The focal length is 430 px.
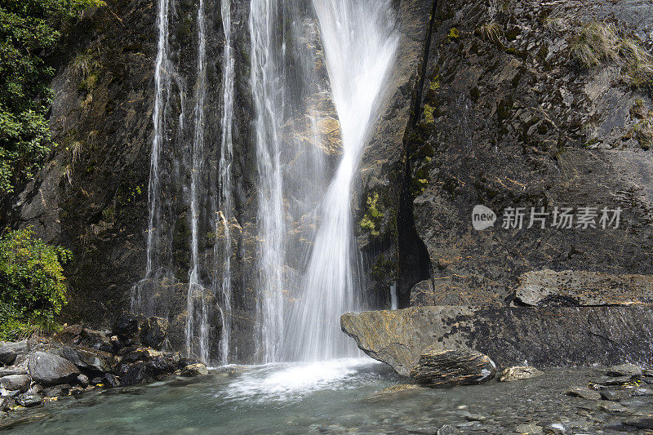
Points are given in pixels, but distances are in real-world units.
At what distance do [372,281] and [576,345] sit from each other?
3701mm

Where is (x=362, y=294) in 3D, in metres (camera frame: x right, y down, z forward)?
(0.71, 1.49, 8.38)

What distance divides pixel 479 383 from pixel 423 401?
3.13 ft

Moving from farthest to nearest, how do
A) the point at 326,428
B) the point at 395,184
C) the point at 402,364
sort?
the point at 395,184, the point at 402,364, the point at 326,428

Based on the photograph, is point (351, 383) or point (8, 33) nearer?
point (351, 383)

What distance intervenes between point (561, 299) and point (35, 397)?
24.8ft

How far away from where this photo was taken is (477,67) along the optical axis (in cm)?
721

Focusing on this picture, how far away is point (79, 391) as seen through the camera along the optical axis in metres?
6.62

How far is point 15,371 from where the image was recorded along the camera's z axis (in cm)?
663

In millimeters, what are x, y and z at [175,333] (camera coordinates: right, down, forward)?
(-3053, 2337, 8672)

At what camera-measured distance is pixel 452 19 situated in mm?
7629

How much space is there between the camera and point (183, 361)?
25.4 ft

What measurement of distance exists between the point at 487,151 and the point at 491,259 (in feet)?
5.65

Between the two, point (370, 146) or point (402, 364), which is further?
point (370, 146)

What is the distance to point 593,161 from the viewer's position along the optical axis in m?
6.25

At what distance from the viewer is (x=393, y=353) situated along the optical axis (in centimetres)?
591

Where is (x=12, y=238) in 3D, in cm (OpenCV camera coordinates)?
(-677, 46, 928)

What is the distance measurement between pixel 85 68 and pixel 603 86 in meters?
11.3

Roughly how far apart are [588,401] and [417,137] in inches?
189

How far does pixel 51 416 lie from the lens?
17.7 ft

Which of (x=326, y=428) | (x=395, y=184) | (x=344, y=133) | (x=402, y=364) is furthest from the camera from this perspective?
(x=344, y=133)

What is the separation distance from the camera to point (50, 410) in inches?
225
